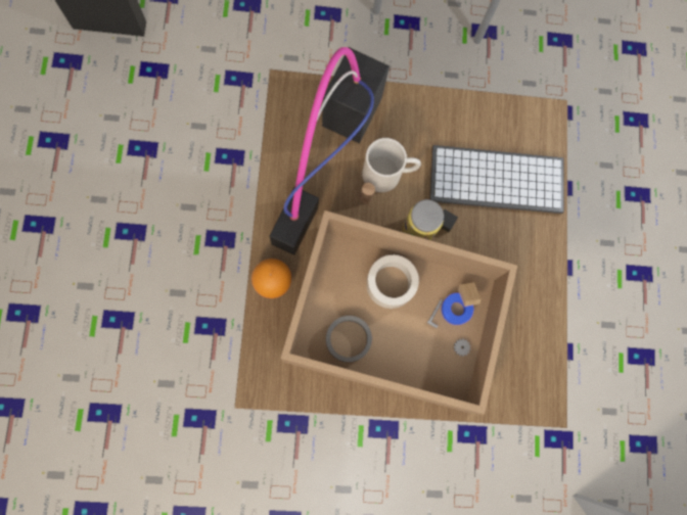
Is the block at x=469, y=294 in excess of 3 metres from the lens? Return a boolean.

False

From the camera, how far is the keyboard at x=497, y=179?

1.48 metres.

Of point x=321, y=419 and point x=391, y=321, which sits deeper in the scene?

Point x=321, y=419.

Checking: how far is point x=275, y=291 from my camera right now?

1.36 metres.

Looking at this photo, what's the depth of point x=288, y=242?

1.36 metres.

